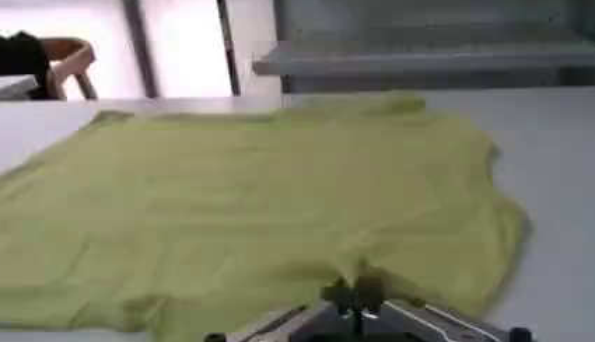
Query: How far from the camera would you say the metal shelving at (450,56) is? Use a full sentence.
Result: The z-distance from the camera to the metal shelving at (450,56) is 1137 millimetres.
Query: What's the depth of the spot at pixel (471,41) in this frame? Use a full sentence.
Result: Seen from the camera, the spot at pixel (471,41) lies at a depth of 1249 millimetres.
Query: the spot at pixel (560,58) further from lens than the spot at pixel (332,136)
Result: yes
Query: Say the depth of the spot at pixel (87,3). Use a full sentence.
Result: Relative to the camera, the spot at pixel (87,3) sits at a depth of 2028 millimetres.
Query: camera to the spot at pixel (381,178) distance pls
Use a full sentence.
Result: The distance from the camera to the spot at pixel (381,178) is 421 millimetres.
